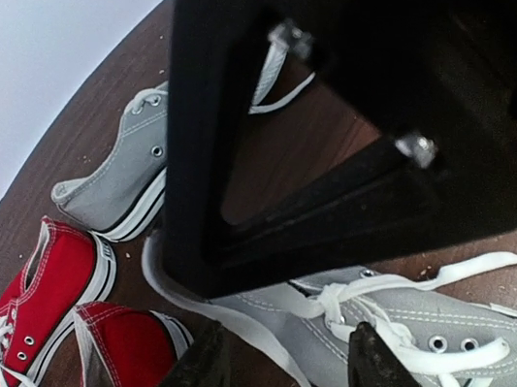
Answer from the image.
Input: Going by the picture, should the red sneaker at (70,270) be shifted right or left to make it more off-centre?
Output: left
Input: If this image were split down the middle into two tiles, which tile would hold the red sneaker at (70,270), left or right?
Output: left
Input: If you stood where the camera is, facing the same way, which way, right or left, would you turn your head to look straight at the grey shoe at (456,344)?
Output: right
